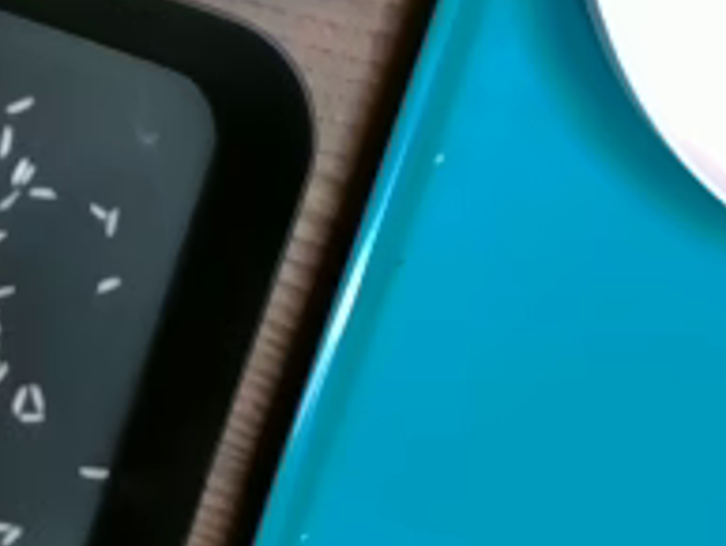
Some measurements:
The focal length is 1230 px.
How far does the camera sit from point (336, 397) in inches? Leave out the unit. Answer: 11.7
Compute the depth of point (543, 114) in camera coordinates. (Unit: inches) Leave out the unit. Answer: 12.2
depth from camera for point (494, 129)
(Unit: inches) Leave out the unit. Answer: 12.0
I want to know how far point (441, 480) is from the camera. (Unit: inches) Leave out the unit. Answer: 12.3
Is the gap between the camera and point (159, 382) smaller than 7 inches? Answer: No.
